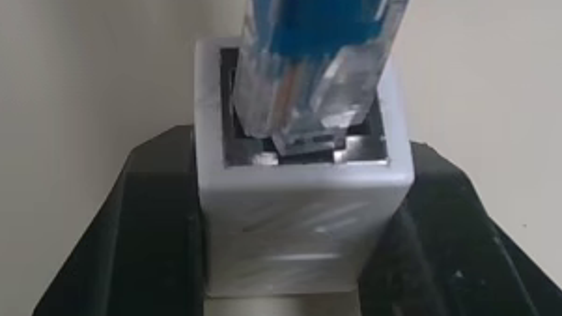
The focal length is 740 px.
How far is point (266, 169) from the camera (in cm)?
7.1
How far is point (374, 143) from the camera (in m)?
0.072
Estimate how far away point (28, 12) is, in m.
0.111
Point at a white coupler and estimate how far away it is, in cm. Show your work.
Position in the image: (299, 195)
Edge pixels: (197, 169), (412, 160)
Apparent span = sqrt((412 - 197)^2 + (169 - 160)^2) = 215 px
Physical span: about 2.1 cm
Depth = focal length * physical span / apparent span = 740 * 2.1 / 215 = 7.2 cm
